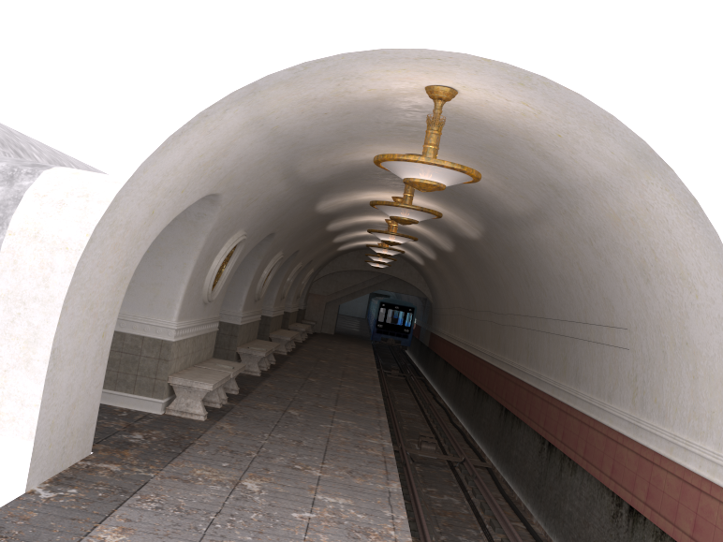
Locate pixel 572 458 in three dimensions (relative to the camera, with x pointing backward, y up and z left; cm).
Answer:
(-1144, -258, -291)

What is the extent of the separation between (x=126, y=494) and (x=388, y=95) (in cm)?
439

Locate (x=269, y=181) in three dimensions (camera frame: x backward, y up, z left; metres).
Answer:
(-10.81, 1.17, 1.20)

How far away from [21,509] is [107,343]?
2187 mm

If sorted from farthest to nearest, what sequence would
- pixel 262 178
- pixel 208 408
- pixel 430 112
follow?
pixel 208 408 > pixel 262 178 > pixel 430 112

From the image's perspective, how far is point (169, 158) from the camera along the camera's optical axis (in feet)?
22.9

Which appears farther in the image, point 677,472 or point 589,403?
point 589,403

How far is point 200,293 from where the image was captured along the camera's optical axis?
11960 millimetres

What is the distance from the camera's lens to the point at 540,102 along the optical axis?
718 cm

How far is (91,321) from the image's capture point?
7.31 metres

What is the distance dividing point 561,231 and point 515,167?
134cm

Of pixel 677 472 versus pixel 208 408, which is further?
pixel 208 408

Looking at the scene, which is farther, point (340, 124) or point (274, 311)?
point (274, 311)

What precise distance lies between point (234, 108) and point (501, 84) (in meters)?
2.27

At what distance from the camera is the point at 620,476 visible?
9.44 metres

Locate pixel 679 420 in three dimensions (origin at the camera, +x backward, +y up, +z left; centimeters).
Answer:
(-806, -145, -307)

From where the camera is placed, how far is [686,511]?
298 inches

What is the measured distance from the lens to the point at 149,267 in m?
10.8

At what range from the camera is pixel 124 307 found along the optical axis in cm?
1084

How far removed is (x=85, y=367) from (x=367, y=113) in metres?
3.86

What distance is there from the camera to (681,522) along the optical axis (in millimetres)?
7625

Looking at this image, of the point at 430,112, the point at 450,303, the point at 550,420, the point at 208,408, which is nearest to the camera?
the point at 430,112

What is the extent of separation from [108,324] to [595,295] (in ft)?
19.8
